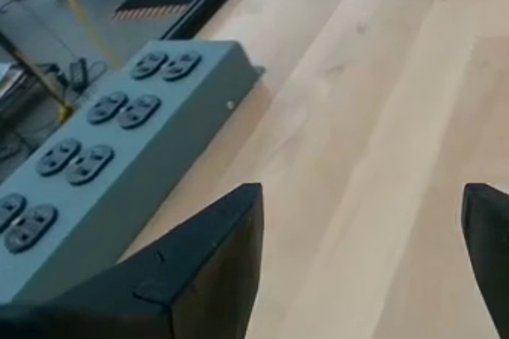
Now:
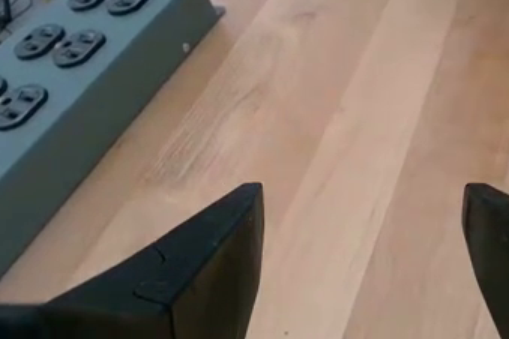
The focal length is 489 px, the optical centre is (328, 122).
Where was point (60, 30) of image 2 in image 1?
[124, 97]
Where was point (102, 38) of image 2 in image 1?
[158, 101]
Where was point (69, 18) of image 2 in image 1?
[131, 86]
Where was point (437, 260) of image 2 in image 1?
[449, 289]
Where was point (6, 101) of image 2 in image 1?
[80, 160]
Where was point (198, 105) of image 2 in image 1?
[241, 156]
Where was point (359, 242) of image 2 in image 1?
[379, 274]
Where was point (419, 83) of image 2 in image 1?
[436, 126]
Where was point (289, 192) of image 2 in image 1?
[318, 231]
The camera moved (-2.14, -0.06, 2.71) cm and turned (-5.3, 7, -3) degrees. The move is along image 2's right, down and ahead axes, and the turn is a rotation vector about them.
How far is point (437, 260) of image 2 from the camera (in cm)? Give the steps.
Match in image 1: (449, 289)
Lens distortion: small
With the camera's turn undone = (449, 289) rotated by (5.3, -7, 3) degrees = (378, 241)
Parallax in x = 378 - 437 = -59 px
Pixels from centre = 378 - 328 = 50 px
Depth = (focal length * move right - pixels from centre * move ahead) / parallax = (489 * (-2.14) - 50 * 2.71) / (-59) = (-1046.46 - 135.5) / (-59) = -1181.96 / (-59) = 20.0 cm
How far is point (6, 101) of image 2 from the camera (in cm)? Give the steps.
Match in image 1: (80, 160)
Lens distortion: small
With the camera's turn undone = (80, 160) rotated by (5.3, -7, 3) degrees = (-1, 100)
Parallax in x = -1 - 6 = -7 px, too small to triangulate
Depth: about 28.2 cm
